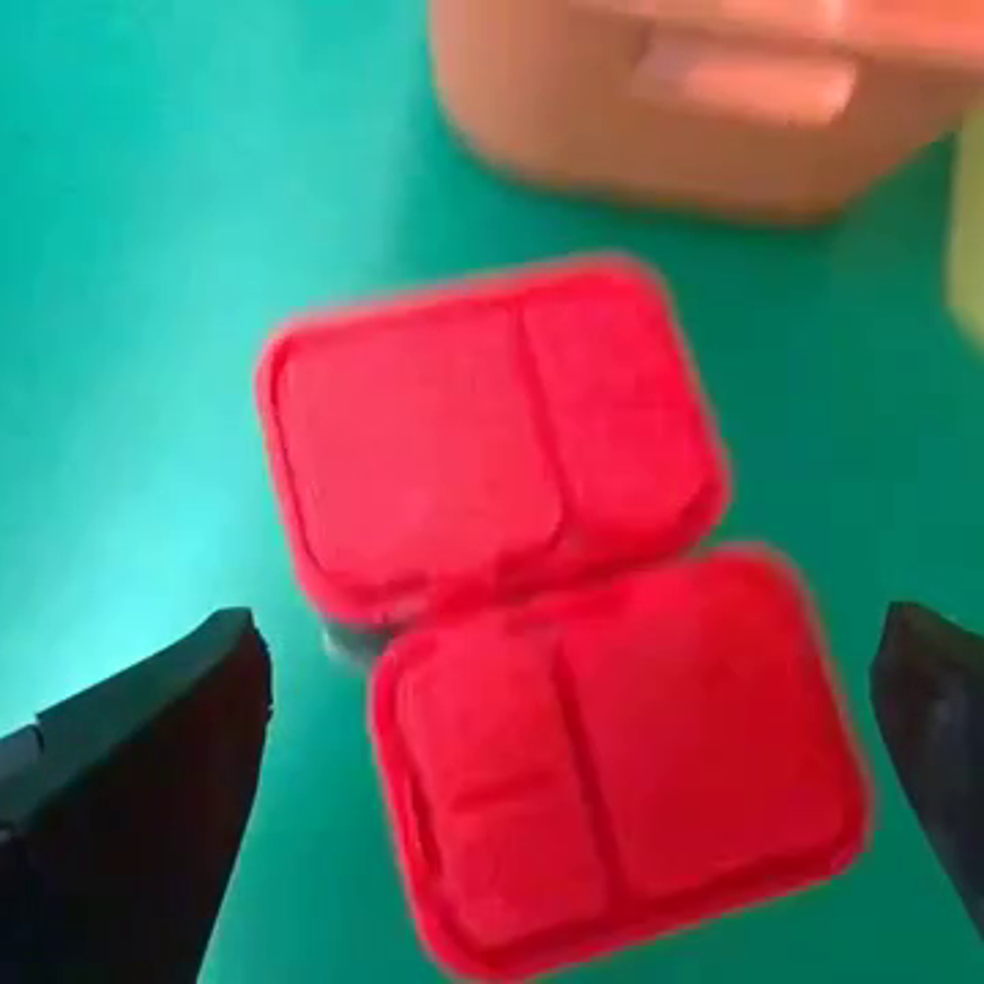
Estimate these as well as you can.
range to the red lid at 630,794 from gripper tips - 2.6 cm
